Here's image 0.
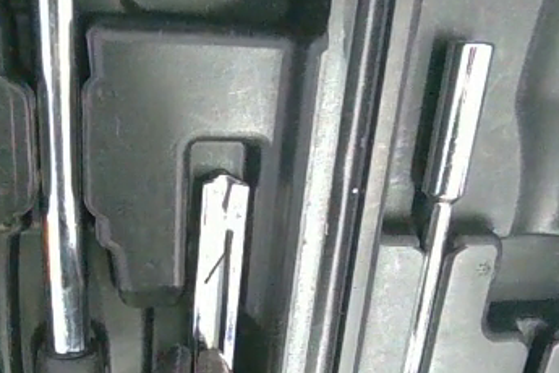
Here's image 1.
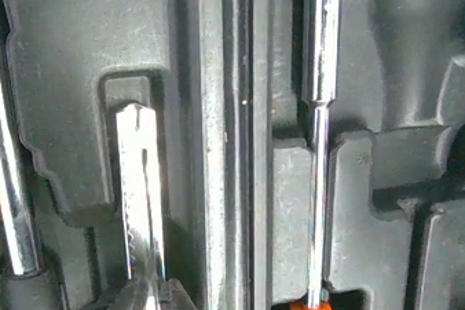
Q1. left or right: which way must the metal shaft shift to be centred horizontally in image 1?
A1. Right

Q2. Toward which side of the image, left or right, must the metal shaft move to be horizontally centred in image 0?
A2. Right

